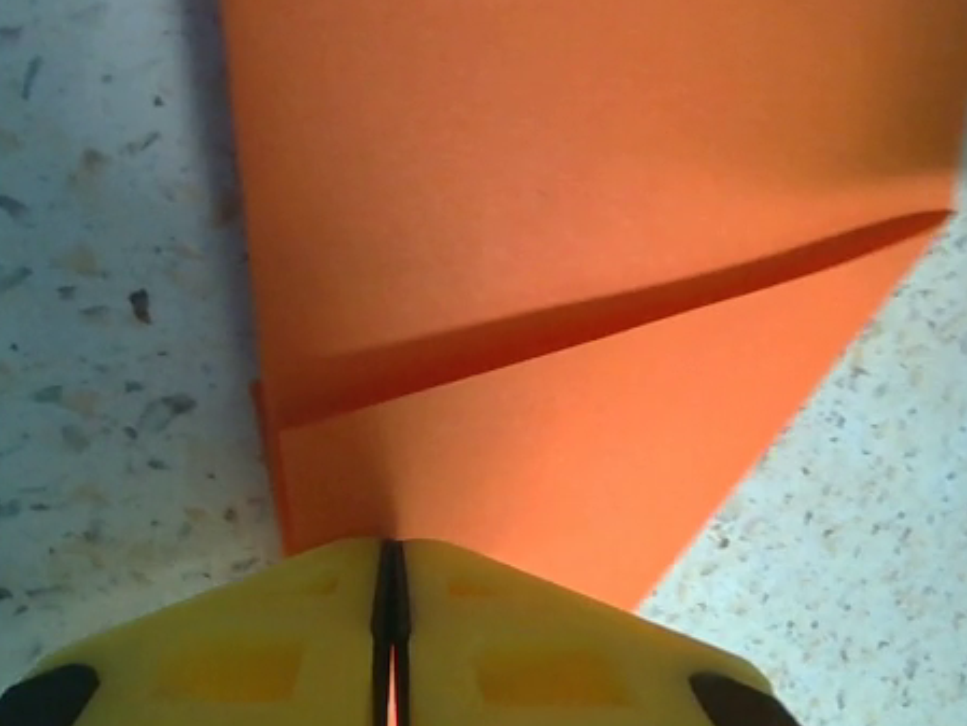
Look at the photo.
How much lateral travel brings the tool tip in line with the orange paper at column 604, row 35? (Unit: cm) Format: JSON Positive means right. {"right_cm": 2.3}
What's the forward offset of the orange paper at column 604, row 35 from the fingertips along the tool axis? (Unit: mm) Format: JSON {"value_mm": 27}
